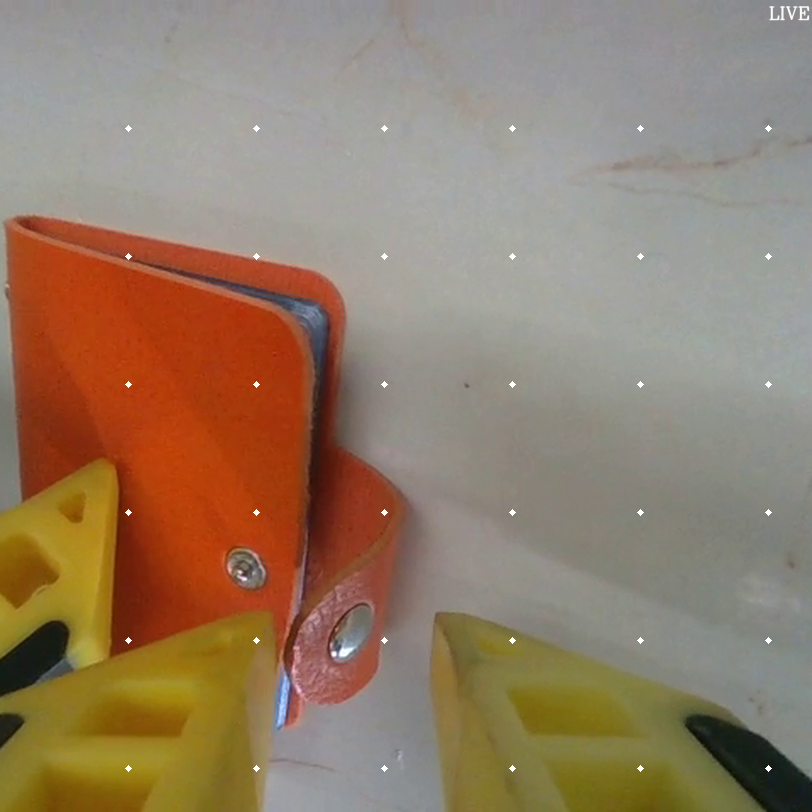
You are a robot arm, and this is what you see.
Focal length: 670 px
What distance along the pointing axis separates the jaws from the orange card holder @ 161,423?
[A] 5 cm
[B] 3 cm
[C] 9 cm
[B]
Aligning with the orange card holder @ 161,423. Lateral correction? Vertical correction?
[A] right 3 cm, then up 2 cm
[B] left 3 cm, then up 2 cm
[B]
